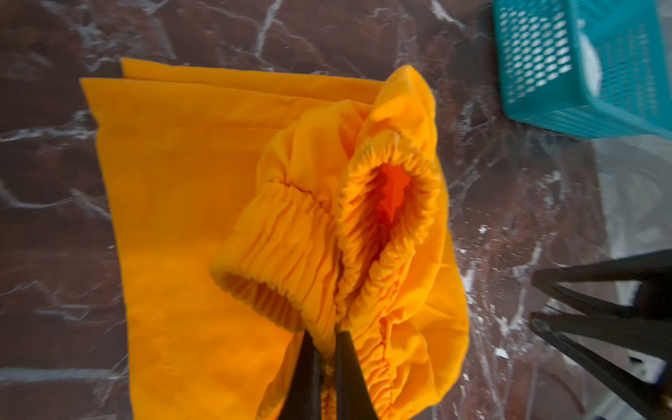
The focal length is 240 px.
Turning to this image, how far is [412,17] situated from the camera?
0.307 meters

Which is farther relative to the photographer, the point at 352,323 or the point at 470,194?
the point at 470,194

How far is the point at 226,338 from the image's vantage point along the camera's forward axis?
180 millimetres

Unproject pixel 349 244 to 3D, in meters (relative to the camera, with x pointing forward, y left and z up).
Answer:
(0.090, -0.006, -0.013)

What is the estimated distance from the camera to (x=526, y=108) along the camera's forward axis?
1.120 feet

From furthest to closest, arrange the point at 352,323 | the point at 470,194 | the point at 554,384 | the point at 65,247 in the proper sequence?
1. the point at 554,384
2. the point at 470,194
3. the point at 65,247
4. the point at 352,323

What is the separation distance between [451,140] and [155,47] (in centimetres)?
32.6

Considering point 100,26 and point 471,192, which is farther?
point 471,192

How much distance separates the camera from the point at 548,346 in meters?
0.363

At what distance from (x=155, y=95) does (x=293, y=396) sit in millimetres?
207

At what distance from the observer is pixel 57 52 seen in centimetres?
15.9

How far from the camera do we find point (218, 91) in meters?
0.191

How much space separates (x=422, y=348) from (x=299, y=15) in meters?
0.296

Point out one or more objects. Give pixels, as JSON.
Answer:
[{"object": "elastic waistband", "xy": [276, 261]}]

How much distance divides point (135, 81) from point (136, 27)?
0.043m

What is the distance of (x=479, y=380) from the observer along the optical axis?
0.295m

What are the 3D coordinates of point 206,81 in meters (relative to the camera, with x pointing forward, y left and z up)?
(0.191, 0.104, 0.096)

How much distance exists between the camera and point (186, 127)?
0.596 ft
